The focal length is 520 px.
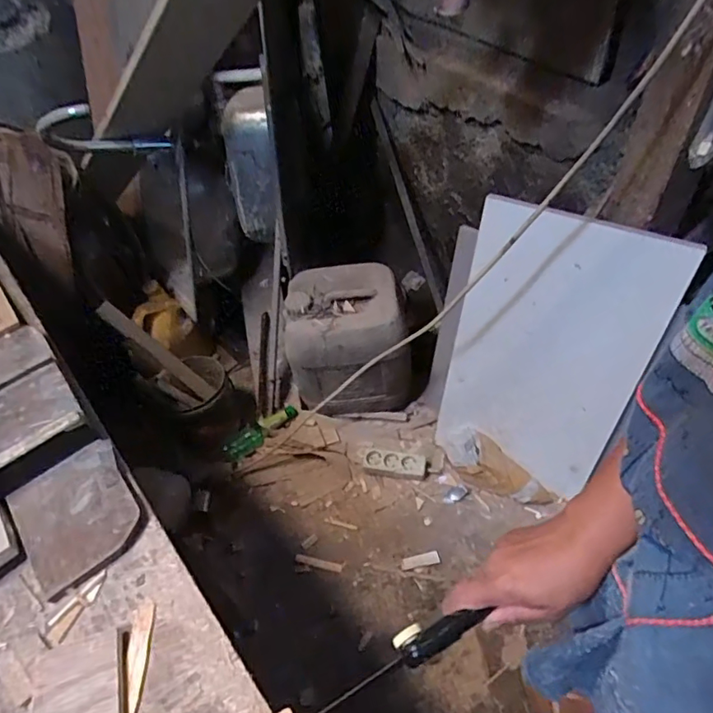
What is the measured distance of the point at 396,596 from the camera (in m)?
1.140

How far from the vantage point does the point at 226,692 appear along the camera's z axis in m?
0.437

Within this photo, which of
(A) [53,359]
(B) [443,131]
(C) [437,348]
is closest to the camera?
(A) [53,359]

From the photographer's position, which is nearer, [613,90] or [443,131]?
[613,90]

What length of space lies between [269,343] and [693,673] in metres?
1.154

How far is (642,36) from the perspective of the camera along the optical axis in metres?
0.753

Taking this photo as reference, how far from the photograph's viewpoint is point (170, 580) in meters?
0.503

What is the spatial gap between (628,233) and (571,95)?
264 mm

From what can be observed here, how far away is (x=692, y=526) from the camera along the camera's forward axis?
0.282 m

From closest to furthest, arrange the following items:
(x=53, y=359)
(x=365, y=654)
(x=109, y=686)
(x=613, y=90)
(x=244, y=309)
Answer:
(x=109, y=686) → (x=53, y=359) → (x=613, y=90) → (x=365, y=654) → (x=244, y=309)

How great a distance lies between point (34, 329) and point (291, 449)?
0.725m

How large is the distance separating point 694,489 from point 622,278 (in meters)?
0.730

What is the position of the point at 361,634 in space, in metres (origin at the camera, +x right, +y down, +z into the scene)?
(0.009, 0.581, 1.087)

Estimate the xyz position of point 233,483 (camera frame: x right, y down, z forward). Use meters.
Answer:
(-0.315, 0.326, 1.330)

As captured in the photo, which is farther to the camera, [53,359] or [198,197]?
[198,197]

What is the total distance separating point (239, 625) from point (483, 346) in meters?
0.803

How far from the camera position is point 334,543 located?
4.039 feet

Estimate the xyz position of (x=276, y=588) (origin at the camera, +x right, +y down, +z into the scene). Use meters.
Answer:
(-0.181, 0.524, 1.175)

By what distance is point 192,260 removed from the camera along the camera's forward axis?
1307mm

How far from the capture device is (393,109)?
131.8 centimetres

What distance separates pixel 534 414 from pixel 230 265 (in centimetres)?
84.9

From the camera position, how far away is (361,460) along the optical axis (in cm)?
133.6

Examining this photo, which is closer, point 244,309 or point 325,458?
point 325,458
